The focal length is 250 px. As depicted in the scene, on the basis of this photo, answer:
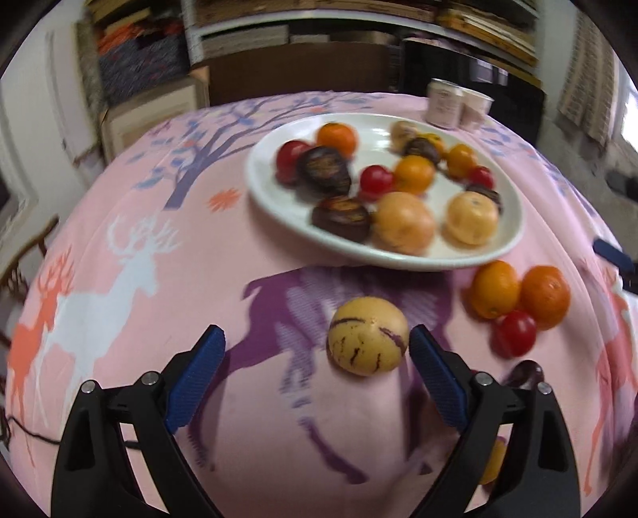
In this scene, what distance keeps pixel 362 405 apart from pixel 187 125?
52.5 centimetres

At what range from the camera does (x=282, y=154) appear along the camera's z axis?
185mm

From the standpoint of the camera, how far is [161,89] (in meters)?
0.753

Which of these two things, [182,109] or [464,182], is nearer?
[464,182]

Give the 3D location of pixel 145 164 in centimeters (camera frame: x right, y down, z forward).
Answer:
(-26.5, -15.4, 29.3)

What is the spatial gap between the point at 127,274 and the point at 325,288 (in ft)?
0.538

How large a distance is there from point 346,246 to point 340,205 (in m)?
0.038

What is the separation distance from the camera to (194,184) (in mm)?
239

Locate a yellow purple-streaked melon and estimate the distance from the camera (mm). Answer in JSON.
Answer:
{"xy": [367, 337], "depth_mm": 103}

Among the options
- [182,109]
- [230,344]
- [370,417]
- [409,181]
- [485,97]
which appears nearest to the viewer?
[370,417]

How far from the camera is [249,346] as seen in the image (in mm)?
130

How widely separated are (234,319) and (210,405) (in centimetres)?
5.5

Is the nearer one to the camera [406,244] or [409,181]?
[406,244]

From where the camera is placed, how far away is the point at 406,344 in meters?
0.108

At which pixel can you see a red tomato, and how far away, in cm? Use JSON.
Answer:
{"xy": [516, 333], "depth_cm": 10.2}

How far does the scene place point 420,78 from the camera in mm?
2011

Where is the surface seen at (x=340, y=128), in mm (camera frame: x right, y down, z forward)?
(25, -132, 215)

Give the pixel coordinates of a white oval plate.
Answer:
(279, 199)

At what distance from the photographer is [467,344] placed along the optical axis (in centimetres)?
12.3

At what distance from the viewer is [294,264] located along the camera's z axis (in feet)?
0.544
